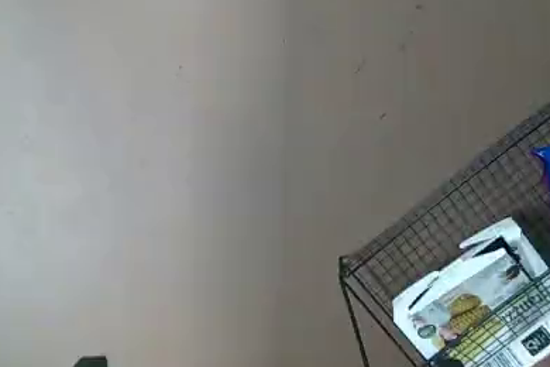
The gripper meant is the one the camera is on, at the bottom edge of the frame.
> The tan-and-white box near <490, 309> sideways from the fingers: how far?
My estimate is 19.2 centimeters right.
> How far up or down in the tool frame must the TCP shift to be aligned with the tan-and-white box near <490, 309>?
Move the gripper 12.8 centimeters down.
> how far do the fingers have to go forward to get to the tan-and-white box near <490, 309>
Approx. 37.8 centimeters.
